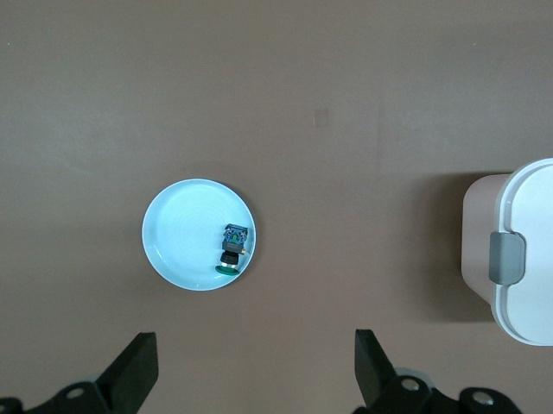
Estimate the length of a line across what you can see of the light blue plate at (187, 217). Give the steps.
Real size ≈ 18.4 cm
Edges: (160, 273), (237, 196)
Size in the image = √((237 − 160)² + (273 − 196)²) = 109 px
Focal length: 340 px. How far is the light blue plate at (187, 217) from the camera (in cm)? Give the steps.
Distance from the camera = focal length × real size / size in the image = 340 × 18.4 / 109 = 57.4 cm
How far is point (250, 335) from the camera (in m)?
0.579
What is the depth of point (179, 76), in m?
0.531
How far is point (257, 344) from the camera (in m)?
0.580
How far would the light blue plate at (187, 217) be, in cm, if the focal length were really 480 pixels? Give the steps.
Distance from the camera = focal length × real size / size in the image = 480 × 18.4 / 109 = 81.0 cm
